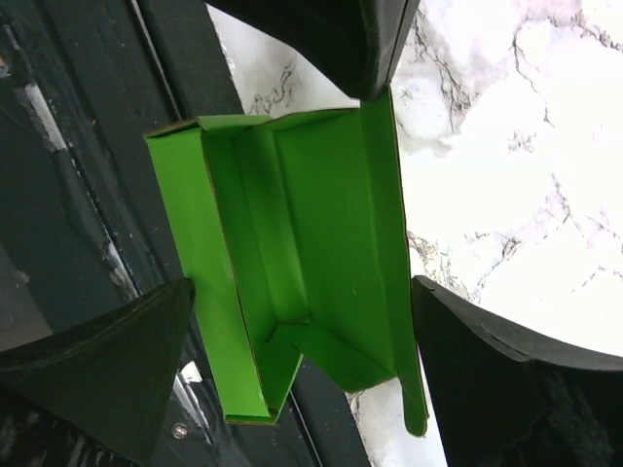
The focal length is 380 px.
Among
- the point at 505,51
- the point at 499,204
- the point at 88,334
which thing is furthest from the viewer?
the point at 499,204

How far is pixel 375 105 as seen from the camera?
4.97 inches

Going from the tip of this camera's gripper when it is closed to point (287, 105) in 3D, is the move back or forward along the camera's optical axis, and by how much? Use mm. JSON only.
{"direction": "forward", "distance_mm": 58}

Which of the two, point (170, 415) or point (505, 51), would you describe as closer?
point (505, 51)

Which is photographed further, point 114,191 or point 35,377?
point 114,191

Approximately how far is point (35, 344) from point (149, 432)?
0.04 metres

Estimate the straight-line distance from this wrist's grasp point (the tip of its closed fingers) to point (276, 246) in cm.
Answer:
7.4

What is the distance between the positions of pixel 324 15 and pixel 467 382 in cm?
9.5

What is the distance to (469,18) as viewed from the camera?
19.6 centimetres

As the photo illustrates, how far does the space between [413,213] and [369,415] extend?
14.0cm

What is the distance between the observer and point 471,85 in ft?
0.67

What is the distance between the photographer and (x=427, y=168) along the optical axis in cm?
21.6

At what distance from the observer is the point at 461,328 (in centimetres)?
9.6

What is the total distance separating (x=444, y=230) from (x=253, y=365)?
13.5 centimetres

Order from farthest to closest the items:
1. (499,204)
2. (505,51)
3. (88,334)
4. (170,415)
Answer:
(170,415) → (499,204) → (505,51) → (88,334)

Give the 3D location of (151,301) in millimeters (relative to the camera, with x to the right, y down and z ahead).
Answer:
(-50, 20, 116)

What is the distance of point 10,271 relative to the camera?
0.750ft

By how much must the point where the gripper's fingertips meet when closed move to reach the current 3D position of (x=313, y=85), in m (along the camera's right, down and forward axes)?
(0.006, -0.100, 0.056)

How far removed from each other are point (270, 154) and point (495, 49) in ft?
0.43

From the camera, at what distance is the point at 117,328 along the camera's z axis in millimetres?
94

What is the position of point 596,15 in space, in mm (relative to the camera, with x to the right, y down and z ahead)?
(146, -114, 195)

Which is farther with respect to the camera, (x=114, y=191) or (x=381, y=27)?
(x=114, y=191)

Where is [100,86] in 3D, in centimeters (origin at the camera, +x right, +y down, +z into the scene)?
(-11.6, -8.1, 20.5)

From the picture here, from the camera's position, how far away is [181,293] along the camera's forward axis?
0.14 m

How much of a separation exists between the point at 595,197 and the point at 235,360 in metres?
0.22

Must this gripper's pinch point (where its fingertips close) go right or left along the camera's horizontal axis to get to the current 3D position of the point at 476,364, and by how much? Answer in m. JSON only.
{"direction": "right", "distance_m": 0.044}

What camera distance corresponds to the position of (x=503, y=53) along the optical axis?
0.20 metres
